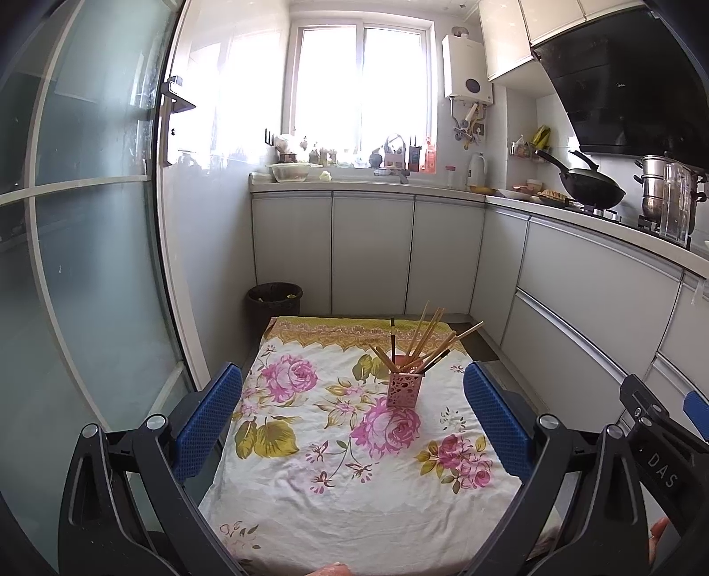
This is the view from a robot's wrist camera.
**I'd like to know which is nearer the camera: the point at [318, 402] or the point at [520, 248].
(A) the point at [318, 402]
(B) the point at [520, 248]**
(A)

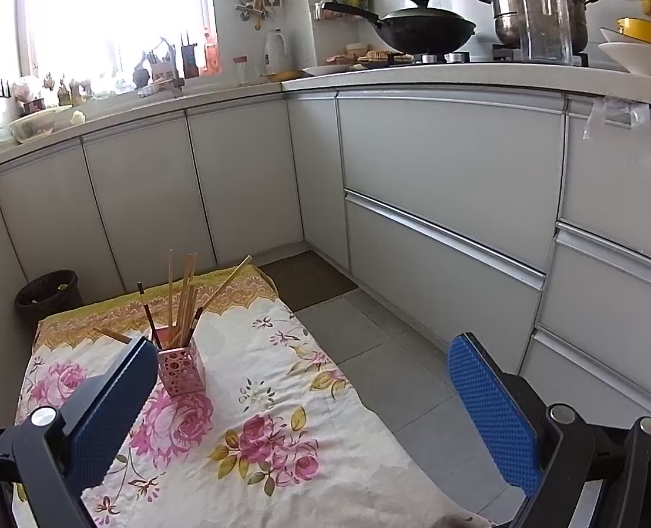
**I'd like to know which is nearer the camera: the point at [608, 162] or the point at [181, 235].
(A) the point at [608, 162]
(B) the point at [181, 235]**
(A)

